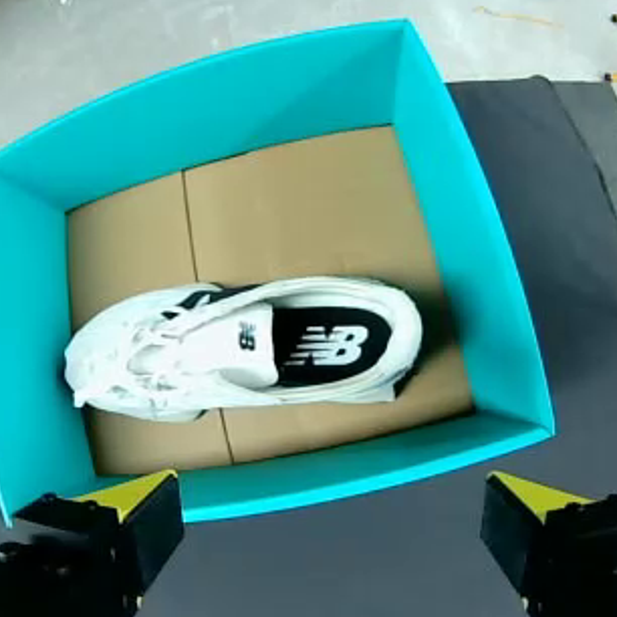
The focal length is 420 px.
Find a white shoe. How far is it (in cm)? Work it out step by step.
Location: (170, 353)
Endpoints: (237, 288), (248, 407)
Span in pixels = √((248 - 237)² + (407 - 288)²) = 120 px
Real span ≈ 7.6 cm
Distance from the camera = focal length · real span / span in pixels = 420 · 7.6 / 120 = 26.6 cm
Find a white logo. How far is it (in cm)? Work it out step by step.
Location: (335, 347)
Endpoints: (297, 345), (361, 345)
Span in pixels = 361 - 297 = 64 px
Real span ≈ 4.7 cm
Distance from the camera = focal length · real span / span in pixels = 420 · 4.7 / 64 = 30.8 cm
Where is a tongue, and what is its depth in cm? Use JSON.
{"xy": [232, 347], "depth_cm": 26.3}
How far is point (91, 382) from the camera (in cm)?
27.9
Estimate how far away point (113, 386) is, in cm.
26.9
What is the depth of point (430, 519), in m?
0.337
